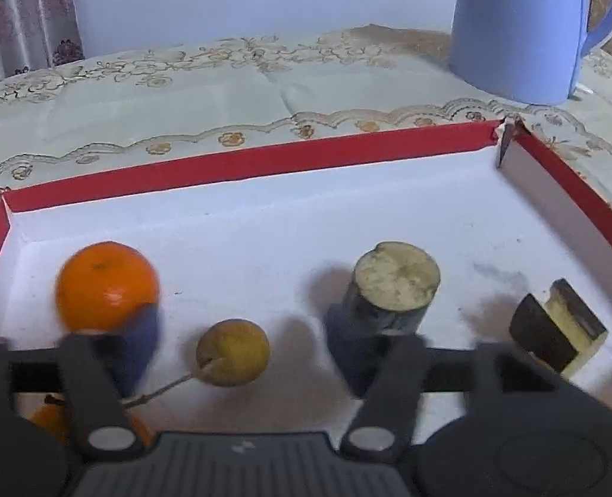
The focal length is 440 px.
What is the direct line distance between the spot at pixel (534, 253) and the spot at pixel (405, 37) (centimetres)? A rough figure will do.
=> Somewhere around 41 cm.
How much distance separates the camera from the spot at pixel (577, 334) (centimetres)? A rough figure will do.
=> Around 15 cm.
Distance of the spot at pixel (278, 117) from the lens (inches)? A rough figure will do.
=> Close to 13 in.
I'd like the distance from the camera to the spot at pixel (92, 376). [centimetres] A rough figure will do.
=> Somewhere near 8 cm.
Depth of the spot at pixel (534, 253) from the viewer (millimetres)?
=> Around 229 mm.
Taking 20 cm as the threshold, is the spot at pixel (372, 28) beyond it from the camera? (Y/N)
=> Y
